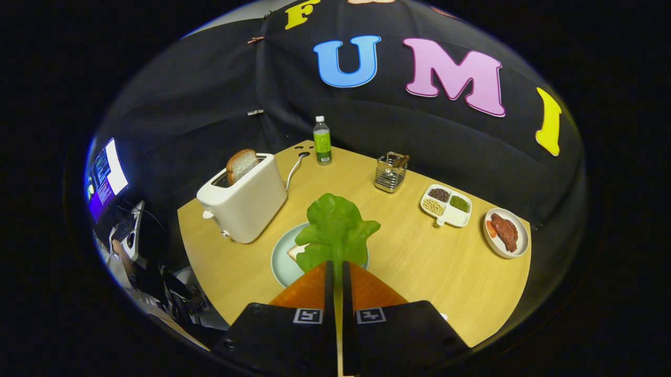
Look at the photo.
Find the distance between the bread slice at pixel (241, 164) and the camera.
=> 32.6 centimetres
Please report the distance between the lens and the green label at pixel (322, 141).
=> 59.9 centimetres
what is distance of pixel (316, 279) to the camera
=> 10.8 centimetres
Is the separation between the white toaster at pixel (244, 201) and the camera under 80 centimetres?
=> yes
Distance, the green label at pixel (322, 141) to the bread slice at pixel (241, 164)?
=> 34.5 centimetres
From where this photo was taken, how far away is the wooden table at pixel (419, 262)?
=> 31.1 centimetres
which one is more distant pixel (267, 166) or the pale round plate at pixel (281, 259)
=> pixel (267, 166)
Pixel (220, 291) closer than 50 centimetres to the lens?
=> yes
